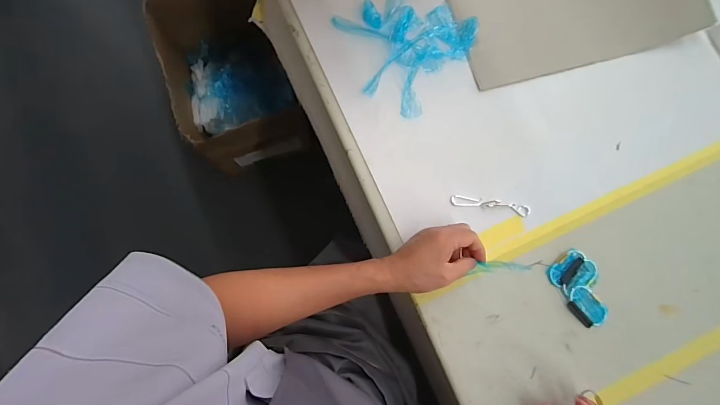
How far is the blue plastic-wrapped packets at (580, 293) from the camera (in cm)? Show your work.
Edges: (560, 255), (606, 319)
Physical span ≈ 10.4 cm
Span in the image = √((606 − 560)² + (319 − 255)²) = 79 px
Focal length ≈ 370 px
Depth = focal length × physical span ÷ span in the image = 370 × 10.4 ÷ 79 = 48.7 cm
